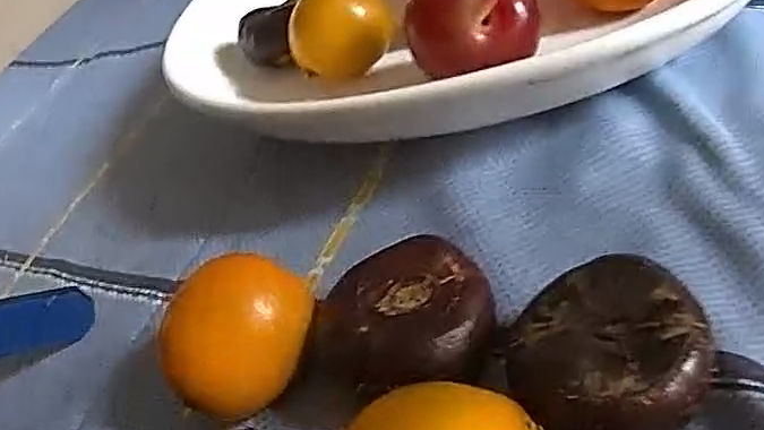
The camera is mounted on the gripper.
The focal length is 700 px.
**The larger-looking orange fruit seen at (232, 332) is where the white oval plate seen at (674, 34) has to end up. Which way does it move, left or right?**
left

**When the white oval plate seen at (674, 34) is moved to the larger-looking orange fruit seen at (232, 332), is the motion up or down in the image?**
down

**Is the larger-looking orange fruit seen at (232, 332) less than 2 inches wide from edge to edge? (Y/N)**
Y.

